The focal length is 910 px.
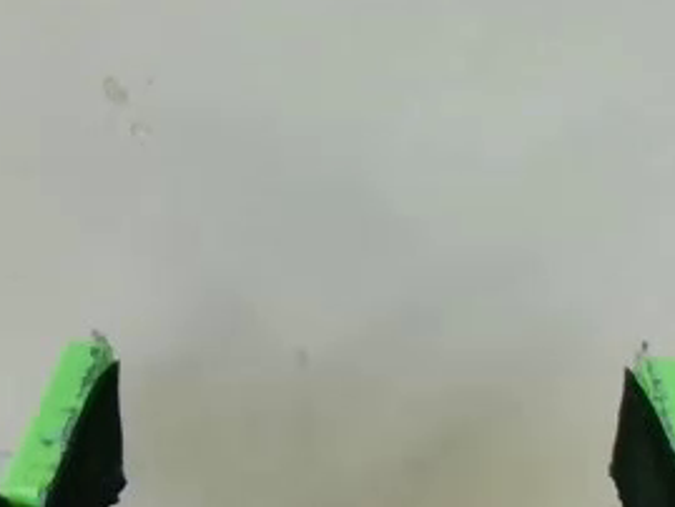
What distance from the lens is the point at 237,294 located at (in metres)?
0.251

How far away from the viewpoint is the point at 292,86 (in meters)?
0.248

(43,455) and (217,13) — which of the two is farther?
(217,13)

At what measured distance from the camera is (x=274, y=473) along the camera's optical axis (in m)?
0.251

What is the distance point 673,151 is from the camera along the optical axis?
235mm

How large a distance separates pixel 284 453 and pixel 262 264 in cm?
5.3

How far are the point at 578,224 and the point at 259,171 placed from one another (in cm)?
8.8

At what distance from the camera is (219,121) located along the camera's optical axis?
9.86 inches

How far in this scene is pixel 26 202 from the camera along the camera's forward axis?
0.848ft

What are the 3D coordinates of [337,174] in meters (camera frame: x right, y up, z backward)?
(0.000, 0.021, -0.246)

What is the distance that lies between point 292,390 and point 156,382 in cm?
3.9

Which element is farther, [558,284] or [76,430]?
[558,284]

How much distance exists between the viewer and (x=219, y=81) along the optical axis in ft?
0.821

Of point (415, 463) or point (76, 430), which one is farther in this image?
point (415, 463)

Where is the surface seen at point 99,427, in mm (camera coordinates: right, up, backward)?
(-34, -25, -126)

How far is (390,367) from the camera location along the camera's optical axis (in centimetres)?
24.6

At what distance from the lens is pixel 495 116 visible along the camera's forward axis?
241 mm

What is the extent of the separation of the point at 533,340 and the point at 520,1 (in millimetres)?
92

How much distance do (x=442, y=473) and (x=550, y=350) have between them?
0.146 feet

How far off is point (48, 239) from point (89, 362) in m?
0.140

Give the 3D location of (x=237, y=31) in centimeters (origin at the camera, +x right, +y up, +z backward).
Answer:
(-2.8, 6.2, -24.9)
